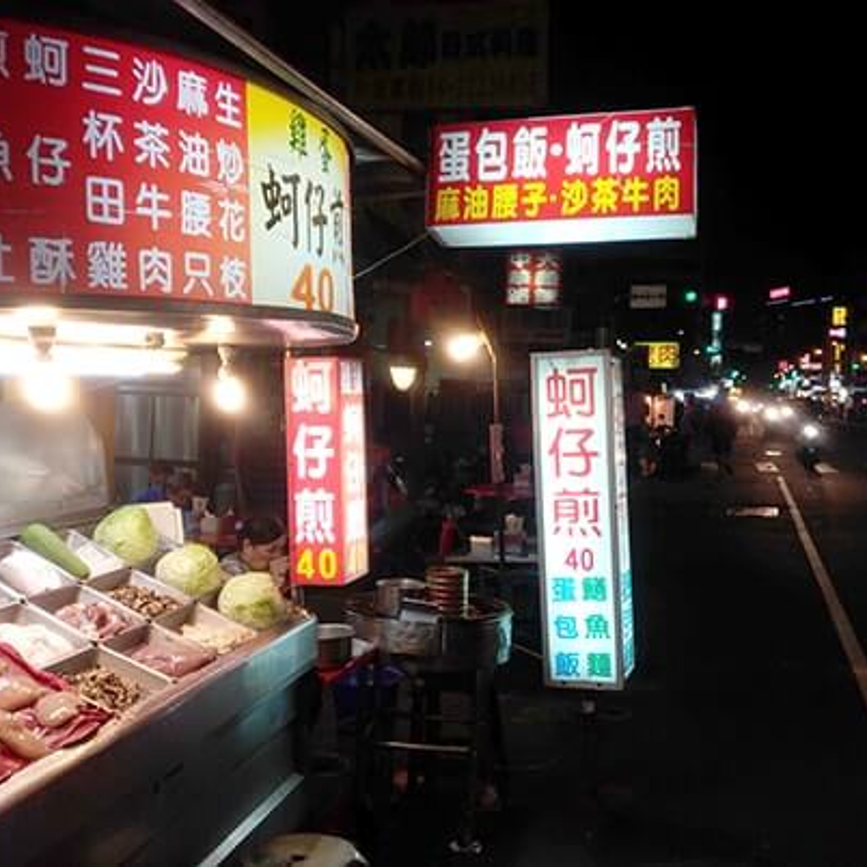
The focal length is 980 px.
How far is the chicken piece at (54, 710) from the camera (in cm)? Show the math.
Edge pixels: (31, 710), (80, 710)
True size ≈ 22.1 cm
Size in pixels = 80 - 31 = 49 px
Depth = focal length · true size / size in pixels = 980 · 22.1 / 49 = 442.0 cm
